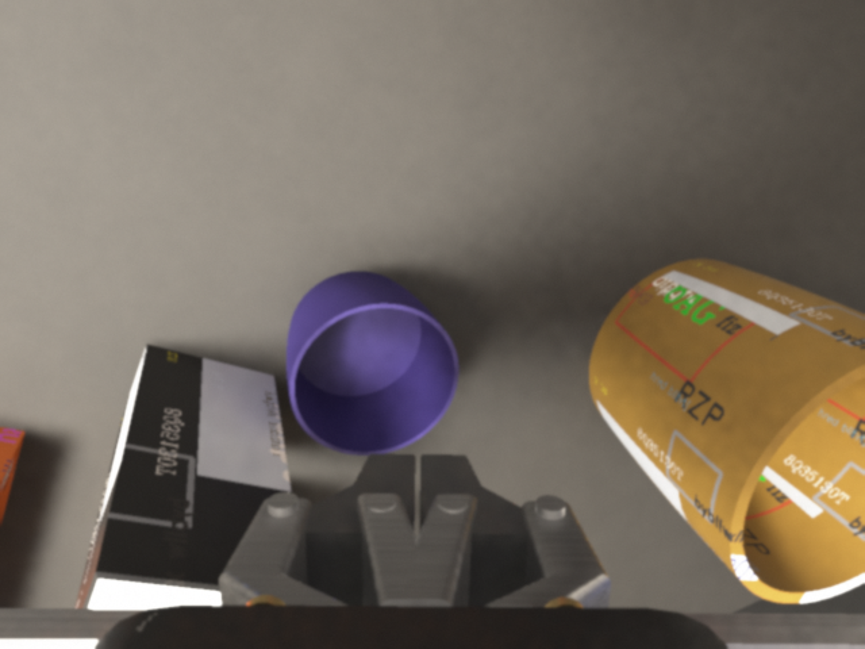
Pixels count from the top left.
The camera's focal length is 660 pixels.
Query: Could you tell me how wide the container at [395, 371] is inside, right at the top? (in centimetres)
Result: ~4.6 centimetres
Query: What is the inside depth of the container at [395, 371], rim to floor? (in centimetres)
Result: ~3.0 centimetres
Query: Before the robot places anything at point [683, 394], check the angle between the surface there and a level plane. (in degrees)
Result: ~88°
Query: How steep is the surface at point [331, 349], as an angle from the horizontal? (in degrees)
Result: ~0°
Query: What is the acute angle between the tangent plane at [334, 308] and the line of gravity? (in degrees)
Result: ~0°
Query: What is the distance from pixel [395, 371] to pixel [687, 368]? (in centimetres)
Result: ~9.2 centimetres
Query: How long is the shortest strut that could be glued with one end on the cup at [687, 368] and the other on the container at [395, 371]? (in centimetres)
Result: ~6.4 centimetres
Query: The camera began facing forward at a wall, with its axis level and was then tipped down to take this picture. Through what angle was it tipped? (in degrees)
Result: ~61°
